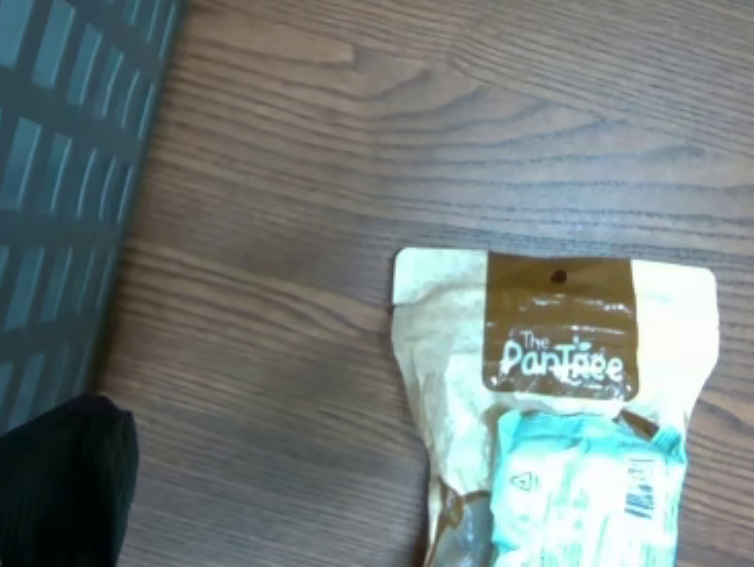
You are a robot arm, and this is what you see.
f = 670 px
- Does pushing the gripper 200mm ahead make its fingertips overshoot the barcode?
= Yes.
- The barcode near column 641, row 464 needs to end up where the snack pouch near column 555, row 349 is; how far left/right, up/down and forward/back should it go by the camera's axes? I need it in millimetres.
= left by 32, up by 42, forward by 24
